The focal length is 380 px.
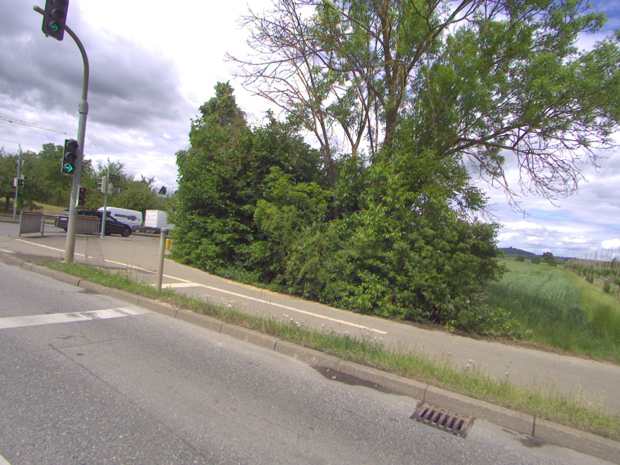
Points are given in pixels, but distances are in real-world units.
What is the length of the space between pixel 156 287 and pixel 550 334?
10.1 metres

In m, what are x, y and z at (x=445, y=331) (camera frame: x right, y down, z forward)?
(3.36, 2.36, 9.39)

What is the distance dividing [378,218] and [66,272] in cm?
757

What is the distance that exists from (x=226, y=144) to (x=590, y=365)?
11667 millimetres

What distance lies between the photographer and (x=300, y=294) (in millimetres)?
11699

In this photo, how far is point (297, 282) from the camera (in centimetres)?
1123

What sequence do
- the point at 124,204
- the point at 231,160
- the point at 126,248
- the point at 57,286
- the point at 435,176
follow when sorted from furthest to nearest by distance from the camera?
1. the point at 124,204
2. the point at 126,248
3. the point at 231,160
4. the point at 435,176
5. the point at 57,286

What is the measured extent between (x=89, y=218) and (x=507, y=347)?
68.6 feet

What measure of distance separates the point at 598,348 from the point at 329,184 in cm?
976

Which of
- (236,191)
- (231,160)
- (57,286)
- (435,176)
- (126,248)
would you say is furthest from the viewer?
(126,248)

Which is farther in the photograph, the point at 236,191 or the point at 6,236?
the point at 6,236

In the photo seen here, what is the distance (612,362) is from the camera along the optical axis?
8.69 m

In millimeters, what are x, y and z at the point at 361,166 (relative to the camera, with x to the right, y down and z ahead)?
(1913, -2337, 14229)

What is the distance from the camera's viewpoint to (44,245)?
574 inches

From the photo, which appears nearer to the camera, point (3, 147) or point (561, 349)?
point (561, 349)

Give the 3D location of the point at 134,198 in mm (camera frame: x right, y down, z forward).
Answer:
(-21279, -3926, 46649)

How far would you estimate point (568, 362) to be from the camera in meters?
8.09

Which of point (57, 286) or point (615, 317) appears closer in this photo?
point (57, 286)

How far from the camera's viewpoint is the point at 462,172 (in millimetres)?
11983

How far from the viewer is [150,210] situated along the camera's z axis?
49.4 meters

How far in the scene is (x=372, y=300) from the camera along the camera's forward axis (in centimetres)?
1027

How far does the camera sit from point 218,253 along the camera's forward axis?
43.5 feet

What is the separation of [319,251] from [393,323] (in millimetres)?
2954
